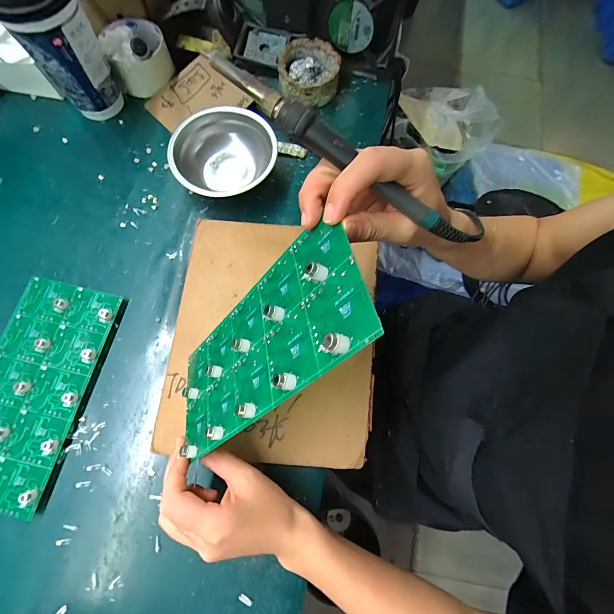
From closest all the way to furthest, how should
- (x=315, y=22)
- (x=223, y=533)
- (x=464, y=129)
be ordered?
(x=223, y=533) < (x=315, y=22) < (x=464, y=129)

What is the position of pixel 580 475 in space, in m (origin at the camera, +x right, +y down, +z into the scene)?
(0.163, 0.100, 0.187)

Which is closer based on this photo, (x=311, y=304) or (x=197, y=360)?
(x=311, y=304)

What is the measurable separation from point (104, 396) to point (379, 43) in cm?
69.4

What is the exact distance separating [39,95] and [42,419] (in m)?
0.457

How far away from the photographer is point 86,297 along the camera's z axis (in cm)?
35.7

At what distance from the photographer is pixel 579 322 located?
8.63 inches

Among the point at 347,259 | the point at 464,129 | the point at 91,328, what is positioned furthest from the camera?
the point at 464,129

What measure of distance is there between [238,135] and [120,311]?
0.267 meters

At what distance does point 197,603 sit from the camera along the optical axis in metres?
0.290

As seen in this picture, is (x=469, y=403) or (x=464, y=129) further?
(x=464, y=129)

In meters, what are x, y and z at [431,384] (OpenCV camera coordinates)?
(0.167, 0.103, 0.419)

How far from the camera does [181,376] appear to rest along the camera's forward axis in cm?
32.8

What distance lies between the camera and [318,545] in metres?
0.267

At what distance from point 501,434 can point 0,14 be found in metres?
0.615

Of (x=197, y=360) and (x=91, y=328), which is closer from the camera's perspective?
(x=197, y=360)

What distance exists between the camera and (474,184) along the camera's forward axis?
850 mm

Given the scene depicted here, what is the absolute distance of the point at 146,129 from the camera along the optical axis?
1.441 ft

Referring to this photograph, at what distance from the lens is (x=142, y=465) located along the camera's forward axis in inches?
12.62

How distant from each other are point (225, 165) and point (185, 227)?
0.106 m

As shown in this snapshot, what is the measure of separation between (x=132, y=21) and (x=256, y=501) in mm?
628

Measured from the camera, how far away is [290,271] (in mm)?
222

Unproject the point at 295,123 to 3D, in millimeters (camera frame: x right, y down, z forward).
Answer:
(-7, -109, 187)
